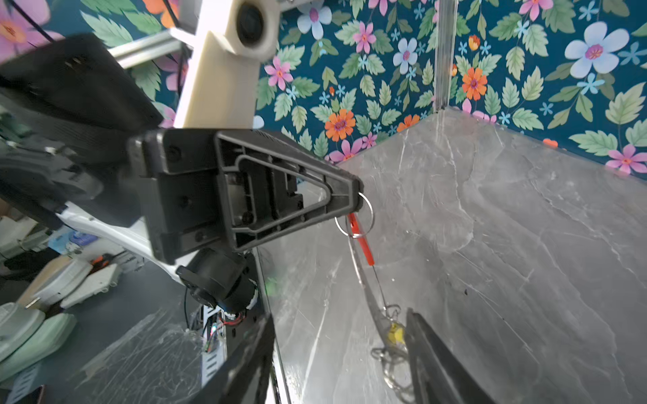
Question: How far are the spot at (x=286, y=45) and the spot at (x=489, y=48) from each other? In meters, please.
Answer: About 0.528m apart.

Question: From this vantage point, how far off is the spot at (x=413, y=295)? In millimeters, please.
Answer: Maybe 384mm.

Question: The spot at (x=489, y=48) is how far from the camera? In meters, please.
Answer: Estimated at 0.601m.

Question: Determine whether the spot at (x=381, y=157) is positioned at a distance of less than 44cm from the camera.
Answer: no

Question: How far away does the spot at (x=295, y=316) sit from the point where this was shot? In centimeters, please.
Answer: Somewhere near 40.6cm.

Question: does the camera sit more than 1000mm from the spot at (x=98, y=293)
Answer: no

